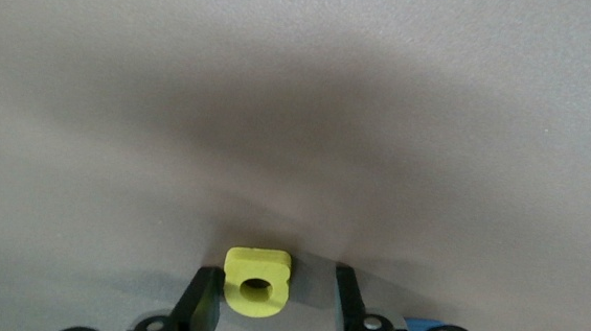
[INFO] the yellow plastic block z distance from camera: 16 cm.
